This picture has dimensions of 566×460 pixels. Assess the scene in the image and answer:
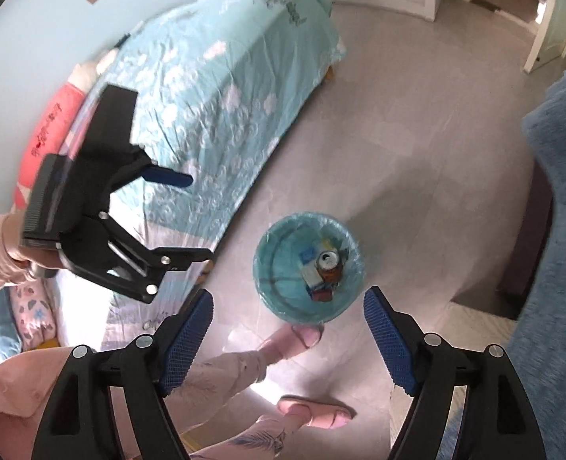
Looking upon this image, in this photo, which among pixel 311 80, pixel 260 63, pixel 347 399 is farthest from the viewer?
pixel 311 80

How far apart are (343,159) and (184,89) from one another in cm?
52.6

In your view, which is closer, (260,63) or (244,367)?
(244,367)

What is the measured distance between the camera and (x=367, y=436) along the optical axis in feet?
1.871

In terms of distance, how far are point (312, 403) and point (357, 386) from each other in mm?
159

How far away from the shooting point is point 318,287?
613 millimetres

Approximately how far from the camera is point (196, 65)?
51.8cm

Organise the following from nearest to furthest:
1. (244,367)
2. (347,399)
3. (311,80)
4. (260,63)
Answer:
(244,367) < (260,63) < (347,399) < (311,80)

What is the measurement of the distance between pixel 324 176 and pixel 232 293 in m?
0.502

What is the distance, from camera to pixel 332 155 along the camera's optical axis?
767 mm

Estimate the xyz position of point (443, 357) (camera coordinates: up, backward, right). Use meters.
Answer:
(-0.043, -0.059, 0.053)

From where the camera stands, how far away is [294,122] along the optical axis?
84.2 centimetres

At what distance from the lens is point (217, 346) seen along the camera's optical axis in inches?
31.73

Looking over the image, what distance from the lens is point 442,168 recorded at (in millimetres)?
629

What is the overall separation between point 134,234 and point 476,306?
95.5 centimetres

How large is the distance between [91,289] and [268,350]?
576 millimetres

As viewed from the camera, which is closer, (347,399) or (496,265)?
(496,265)

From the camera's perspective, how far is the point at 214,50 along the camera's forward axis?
507 millimetres

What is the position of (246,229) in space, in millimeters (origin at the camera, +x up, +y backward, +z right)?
(2, -830, -126)

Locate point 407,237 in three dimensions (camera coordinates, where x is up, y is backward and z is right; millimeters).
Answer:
(-22, -638, 359)

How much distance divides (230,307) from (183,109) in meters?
0.645

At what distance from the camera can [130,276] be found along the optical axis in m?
0.140

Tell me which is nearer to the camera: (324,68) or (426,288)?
(426,288)
